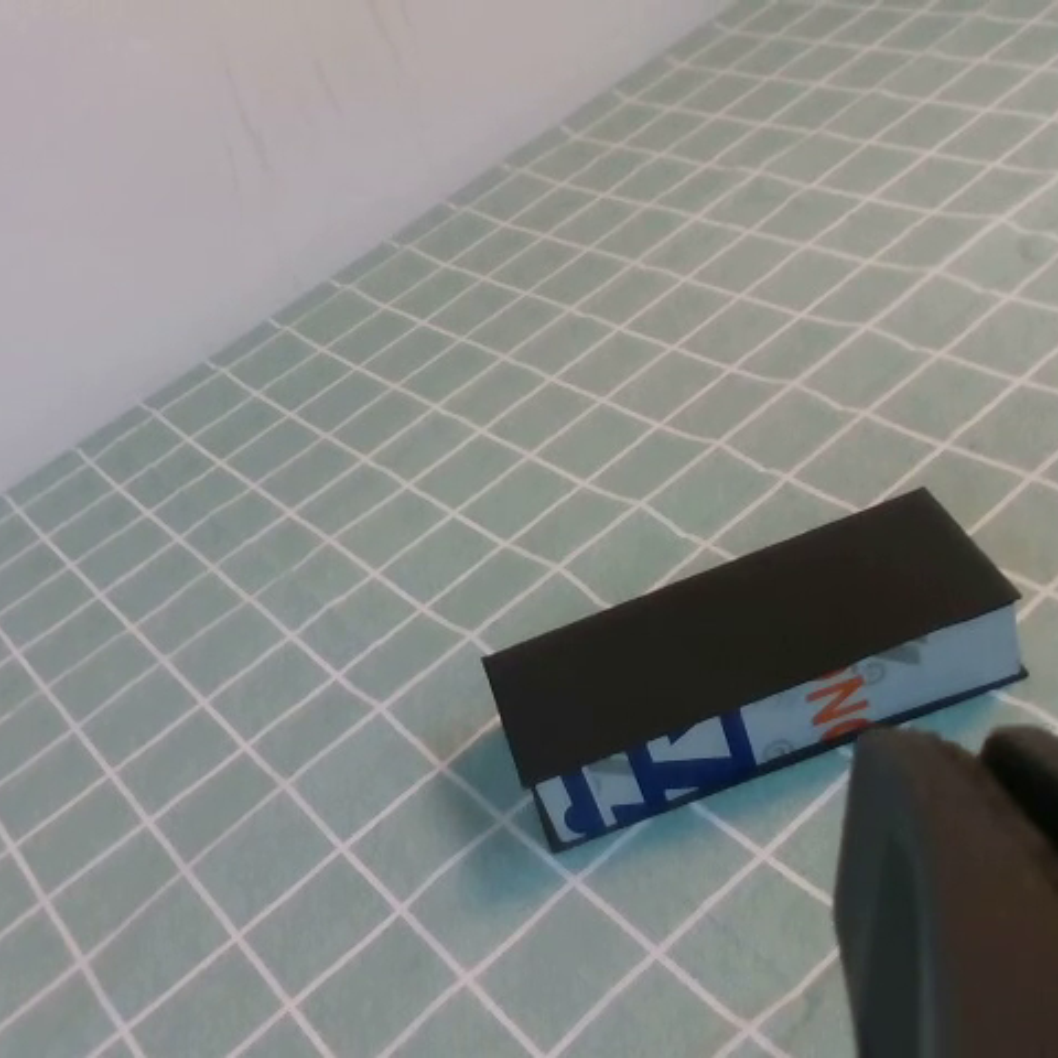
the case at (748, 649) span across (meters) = 0.074
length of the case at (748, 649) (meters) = 0.169
